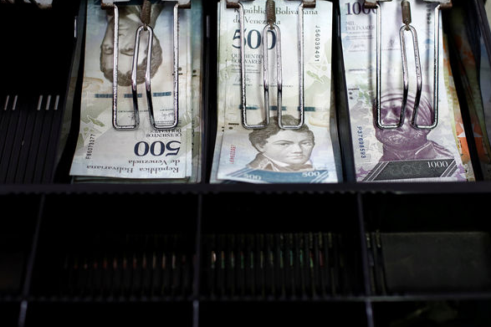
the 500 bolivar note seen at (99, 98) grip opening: 7 centimetres
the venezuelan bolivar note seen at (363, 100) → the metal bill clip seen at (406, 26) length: 5 centimetres
